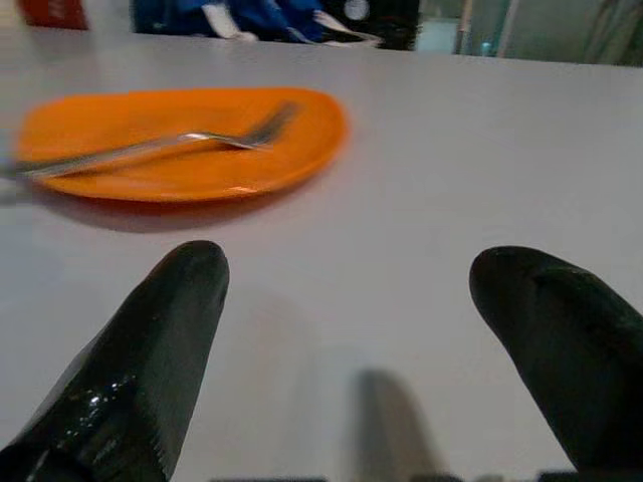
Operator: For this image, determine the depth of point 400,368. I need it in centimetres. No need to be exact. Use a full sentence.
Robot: From the viewpoint of this photo, point 400,368 is 13 centimetres away.
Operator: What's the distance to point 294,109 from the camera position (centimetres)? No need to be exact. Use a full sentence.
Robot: Point 294,109 appears at a camera distance of 32 centimetres.
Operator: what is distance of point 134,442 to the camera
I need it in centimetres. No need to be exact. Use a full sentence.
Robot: Measured from the camera, point 134,442 is 6 centimetres away.
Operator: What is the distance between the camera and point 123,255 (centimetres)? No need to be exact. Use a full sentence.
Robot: The distance from the camera to point 123,255 is 18 centimetres.
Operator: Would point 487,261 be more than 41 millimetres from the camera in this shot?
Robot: Yes.
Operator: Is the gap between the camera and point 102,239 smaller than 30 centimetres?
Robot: Yes.
